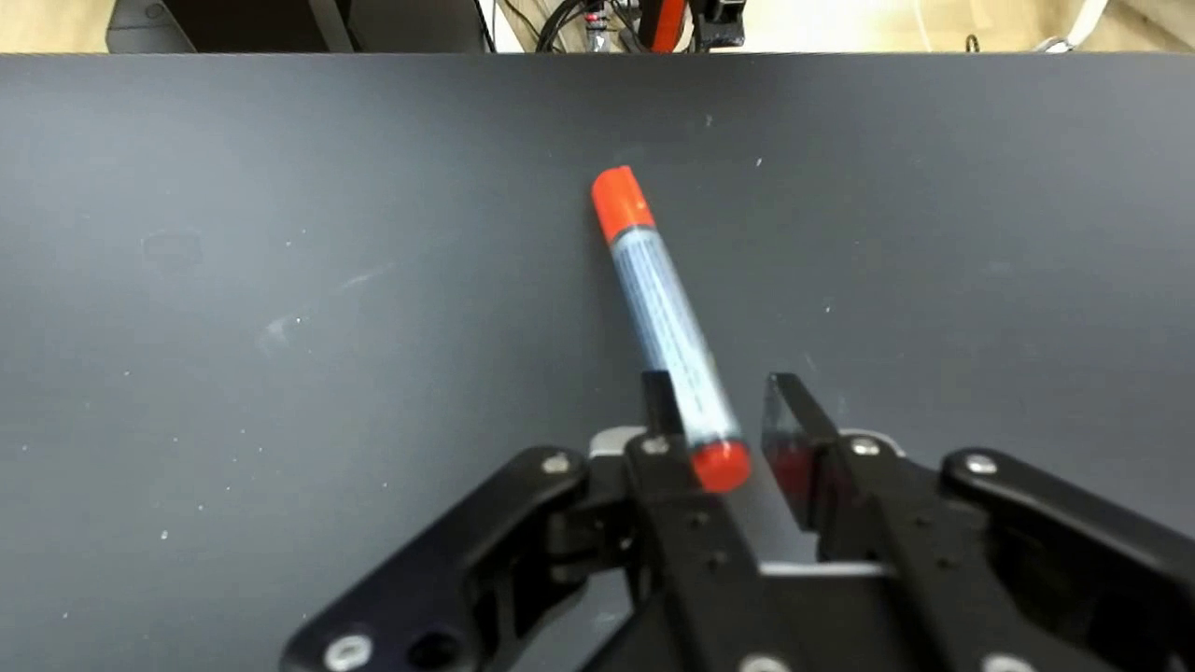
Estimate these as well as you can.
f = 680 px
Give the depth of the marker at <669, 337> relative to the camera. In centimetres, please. Approximately 19.7 cm.
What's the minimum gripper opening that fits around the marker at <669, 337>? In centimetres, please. About 1.8 cm.
